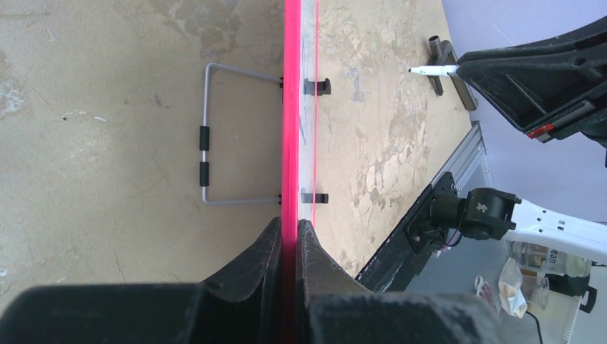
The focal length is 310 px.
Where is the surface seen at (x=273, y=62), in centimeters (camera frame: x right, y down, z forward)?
(-4.4, -14.1, 38.7)

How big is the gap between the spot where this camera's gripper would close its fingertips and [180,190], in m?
0.21

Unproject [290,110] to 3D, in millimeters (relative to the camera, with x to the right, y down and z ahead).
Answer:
(-7, -24, 116)

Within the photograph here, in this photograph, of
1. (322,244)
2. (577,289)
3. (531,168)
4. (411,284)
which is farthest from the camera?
(577,289)

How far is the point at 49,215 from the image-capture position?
9.91 inches

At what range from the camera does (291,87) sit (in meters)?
0.12

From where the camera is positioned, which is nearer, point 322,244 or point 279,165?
point 279,165

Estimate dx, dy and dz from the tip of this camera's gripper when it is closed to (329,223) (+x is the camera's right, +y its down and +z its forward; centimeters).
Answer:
(4.0, 4.8, 31.1)

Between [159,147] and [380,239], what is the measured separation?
1.269 ft

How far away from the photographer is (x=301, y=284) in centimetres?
7.5

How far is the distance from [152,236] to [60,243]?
7.2 cm

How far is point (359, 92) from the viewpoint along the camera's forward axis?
0.49 m

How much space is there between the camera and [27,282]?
245 mm

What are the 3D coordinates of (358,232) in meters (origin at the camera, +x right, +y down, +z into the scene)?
(0.081, 0.094, 0.501)

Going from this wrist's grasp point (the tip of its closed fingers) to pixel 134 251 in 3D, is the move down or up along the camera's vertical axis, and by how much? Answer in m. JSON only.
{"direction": "down", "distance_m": 0.050}

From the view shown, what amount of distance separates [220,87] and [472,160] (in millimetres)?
656

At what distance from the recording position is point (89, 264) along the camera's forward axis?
0.27 m

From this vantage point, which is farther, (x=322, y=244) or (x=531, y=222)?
(x=531, y=222)

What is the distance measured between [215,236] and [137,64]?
0.629 ft

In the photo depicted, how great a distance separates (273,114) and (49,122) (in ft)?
0.72

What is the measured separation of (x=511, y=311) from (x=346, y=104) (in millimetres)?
807

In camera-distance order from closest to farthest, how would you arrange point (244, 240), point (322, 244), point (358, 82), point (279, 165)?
point (244, 240), point (279, 165), point (322, 244), point (358, 82)

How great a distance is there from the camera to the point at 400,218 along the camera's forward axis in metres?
0.58

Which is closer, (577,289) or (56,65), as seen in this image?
(56,65)

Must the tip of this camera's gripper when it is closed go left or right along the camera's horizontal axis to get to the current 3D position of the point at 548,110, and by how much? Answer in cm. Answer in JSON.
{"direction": "right", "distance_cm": 20.8}

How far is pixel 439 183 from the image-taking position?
655 mm

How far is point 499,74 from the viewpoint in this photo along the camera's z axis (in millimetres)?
254
